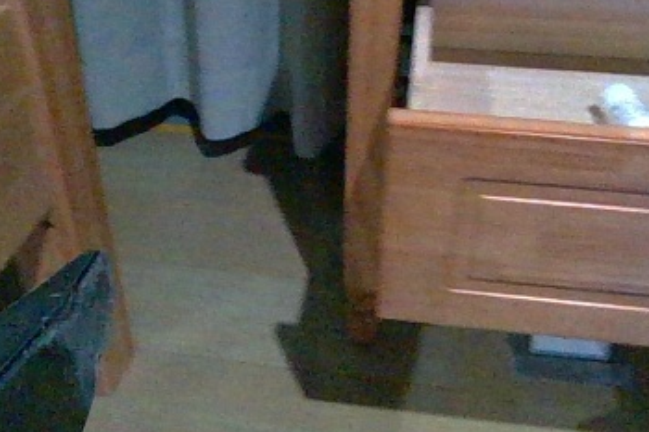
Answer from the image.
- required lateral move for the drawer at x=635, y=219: Right.
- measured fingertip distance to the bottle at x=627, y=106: 44.6 centimeters.
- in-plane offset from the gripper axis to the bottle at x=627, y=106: 19.0 centimeters right, then 17.0 centimeters down.
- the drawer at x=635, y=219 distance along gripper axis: 24.1 centimeters.
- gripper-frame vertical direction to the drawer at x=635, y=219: Down.
